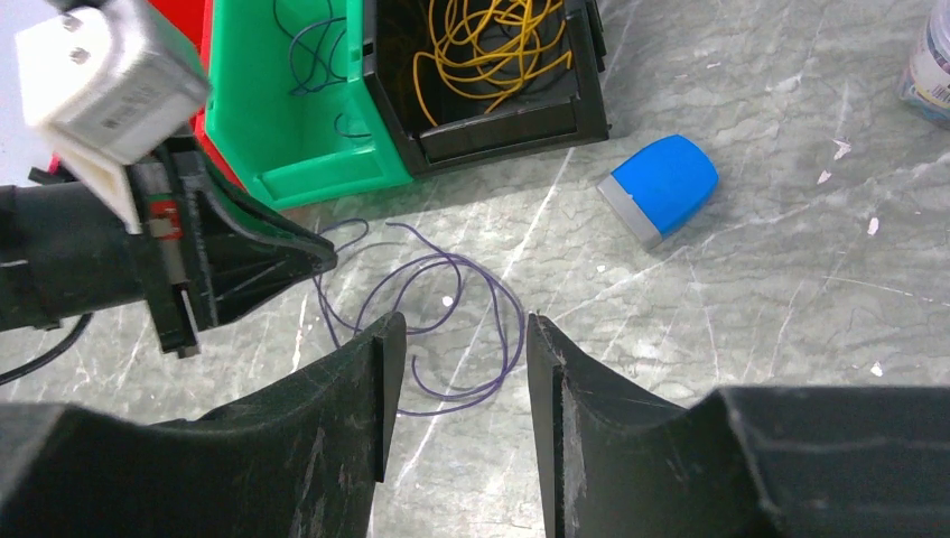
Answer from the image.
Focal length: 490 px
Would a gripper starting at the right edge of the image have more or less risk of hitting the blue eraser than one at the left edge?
more
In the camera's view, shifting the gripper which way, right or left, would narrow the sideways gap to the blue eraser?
right
